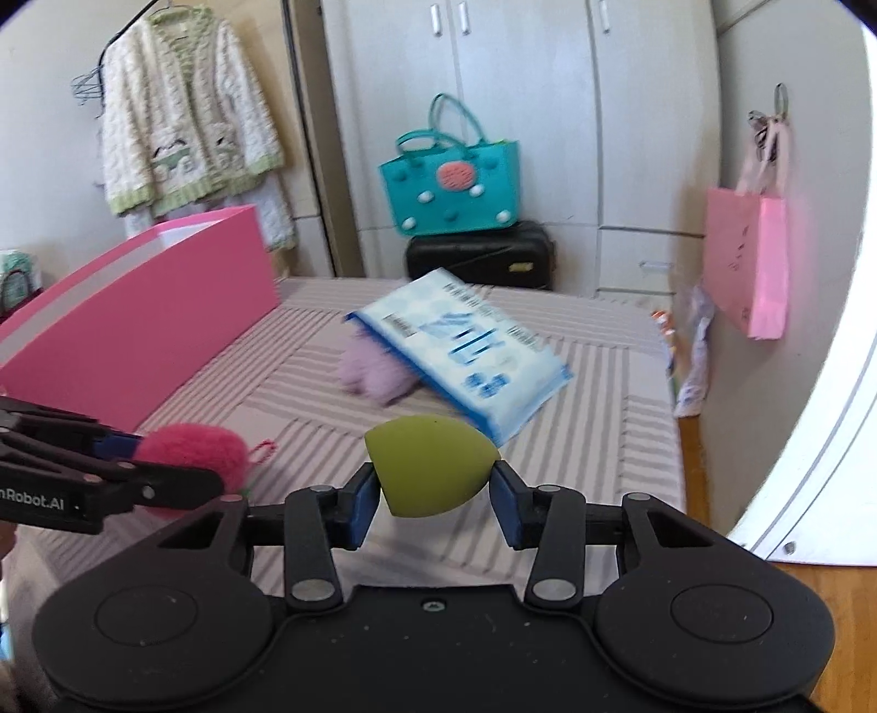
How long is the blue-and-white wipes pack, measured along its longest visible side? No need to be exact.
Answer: 5 in.
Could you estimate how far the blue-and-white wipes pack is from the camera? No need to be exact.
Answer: 9 in.
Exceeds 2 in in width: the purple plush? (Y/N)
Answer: N.
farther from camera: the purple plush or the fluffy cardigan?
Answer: The fluffy cardigan.
